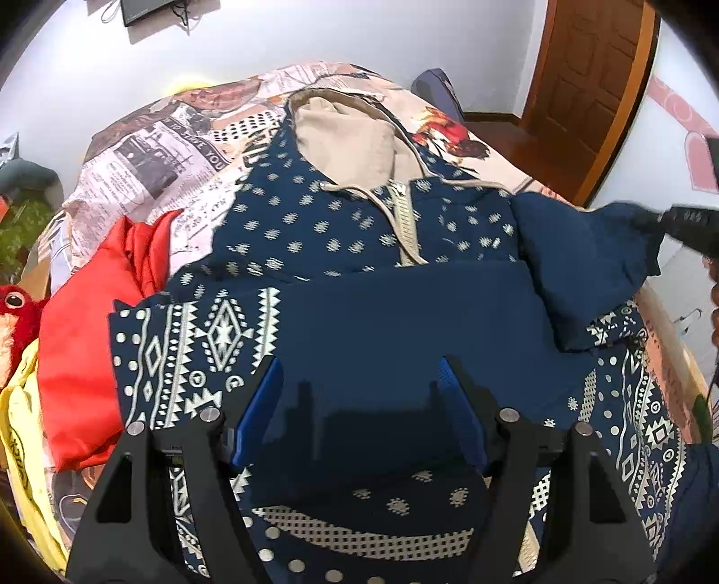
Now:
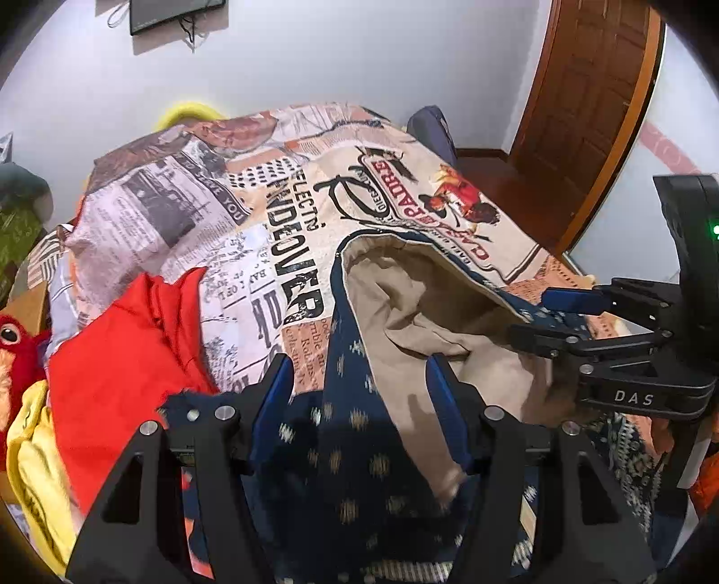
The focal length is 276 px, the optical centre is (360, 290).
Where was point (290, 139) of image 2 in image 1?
[273, 95]
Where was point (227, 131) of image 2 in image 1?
[213, 95]
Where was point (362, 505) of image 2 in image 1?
moved
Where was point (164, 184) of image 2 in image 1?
[151, 145]
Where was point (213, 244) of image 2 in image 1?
[195, 193]
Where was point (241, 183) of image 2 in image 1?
[225, 137]
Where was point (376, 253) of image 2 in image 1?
moved
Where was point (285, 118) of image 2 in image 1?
[269, 78]
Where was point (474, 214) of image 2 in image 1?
[460, 150]
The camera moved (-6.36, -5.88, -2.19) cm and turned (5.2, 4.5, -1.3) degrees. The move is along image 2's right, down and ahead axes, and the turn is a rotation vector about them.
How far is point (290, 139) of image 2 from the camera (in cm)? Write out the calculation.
Match in image 1: (273, 95)
Lens distortion: too large to triangulate
Estimated depth ≈ 47.3 cm
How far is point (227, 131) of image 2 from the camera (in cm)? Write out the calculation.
Match in image 1: (213, 95)
Lens distortion: too large to triangulate
Estimated depth ≈ 44.3 cm
